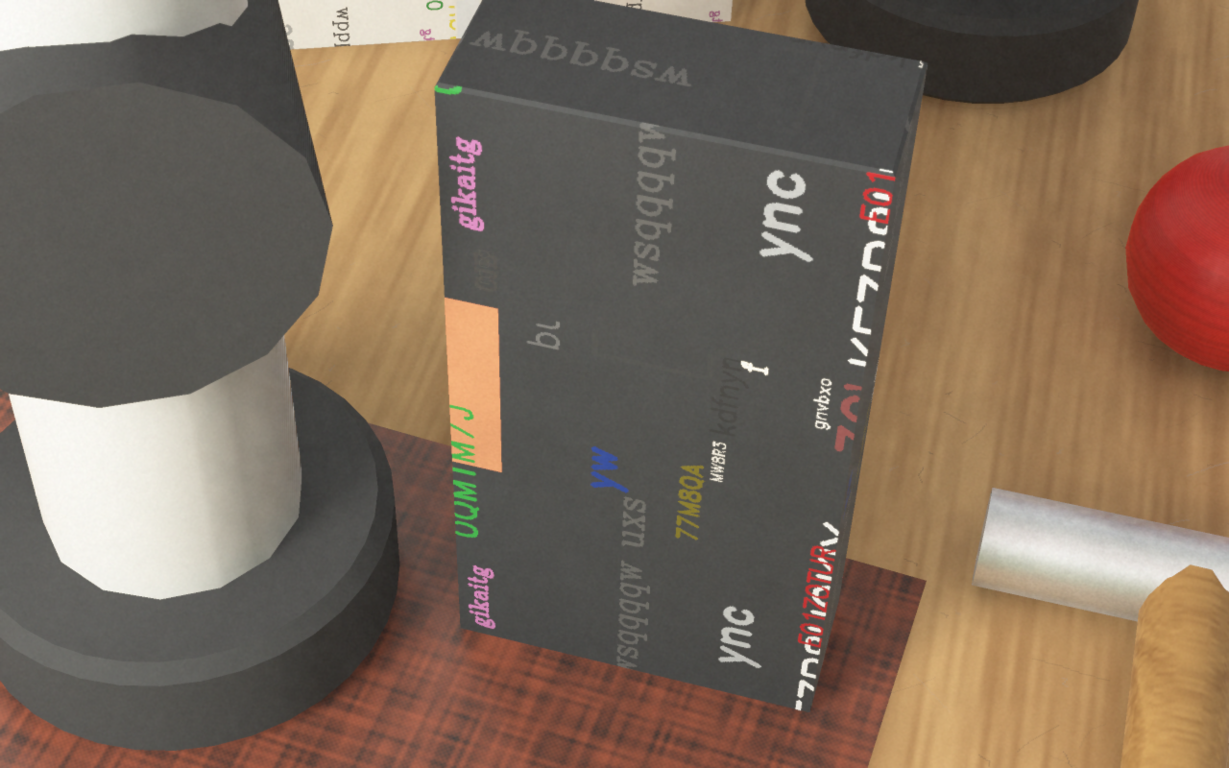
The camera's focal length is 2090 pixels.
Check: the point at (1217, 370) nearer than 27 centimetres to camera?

No

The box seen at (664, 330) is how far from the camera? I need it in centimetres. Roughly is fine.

45

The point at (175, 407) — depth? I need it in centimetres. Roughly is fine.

46

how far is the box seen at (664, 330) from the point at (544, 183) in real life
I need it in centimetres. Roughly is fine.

4

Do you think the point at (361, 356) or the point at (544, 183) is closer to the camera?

point at (544, 183)

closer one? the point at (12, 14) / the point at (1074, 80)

point at (12, 14)

